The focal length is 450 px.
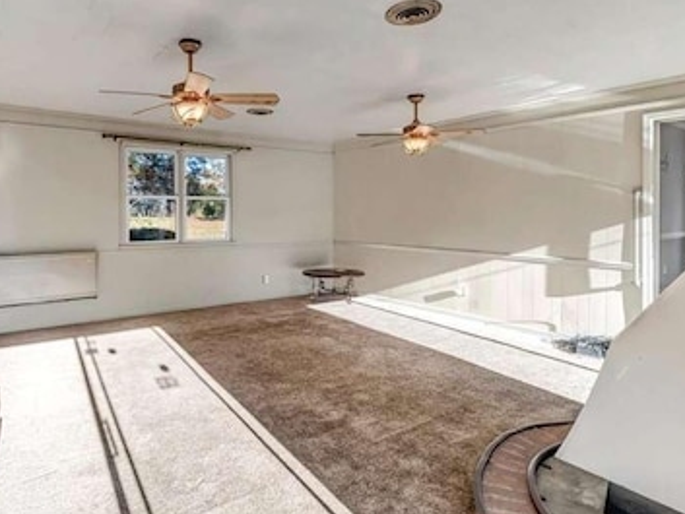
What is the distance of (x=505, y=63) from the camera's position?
151 inches

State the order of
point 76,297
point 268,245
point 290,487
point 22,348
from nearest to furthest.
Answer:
point 290,487 → point 22,348 → point 76,297 → point 268,245

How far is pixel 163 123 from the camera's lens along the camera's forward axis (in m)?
5.51

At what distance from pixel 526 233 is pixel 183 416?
4370mm

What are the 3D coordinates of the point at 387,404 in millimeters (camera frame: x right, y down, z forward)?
(258, 1041, 3538)

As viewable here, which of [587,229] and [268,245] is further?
[268,245]

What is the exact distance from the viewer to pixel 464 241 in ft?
20.8

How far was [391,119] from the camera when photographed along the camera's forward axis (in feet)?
19.5

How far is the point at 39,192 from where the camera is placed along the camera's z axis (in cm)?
467

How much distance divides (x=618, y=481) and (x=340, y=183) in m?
6.35

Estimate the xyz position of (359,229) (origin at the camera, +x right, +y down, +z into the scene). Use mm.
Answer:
(181, -511, 7690)

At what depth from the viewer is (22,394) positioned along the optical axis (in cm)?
319

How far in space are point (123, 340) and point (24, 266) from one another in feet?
4.80

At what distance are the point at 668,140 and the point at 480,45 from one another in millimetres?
3458

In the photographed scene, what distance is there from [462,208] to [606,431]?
444 centimetres

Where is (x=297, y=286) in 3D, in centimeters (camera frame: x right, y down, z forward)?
(-87, 45, 772)

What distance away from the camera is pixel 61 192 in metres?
4.84

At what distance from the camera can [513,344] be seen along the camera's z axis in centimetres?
517

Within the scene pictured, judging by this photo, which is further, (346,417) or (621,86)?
(621,86)

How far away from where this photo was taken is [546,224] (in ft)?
18.3

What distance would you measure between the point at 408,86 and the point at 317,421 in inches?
123

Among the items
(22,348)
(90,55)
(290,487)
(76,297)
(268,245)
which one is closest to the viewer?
(290,487)

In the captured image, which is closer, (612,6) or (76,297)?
(612,6)
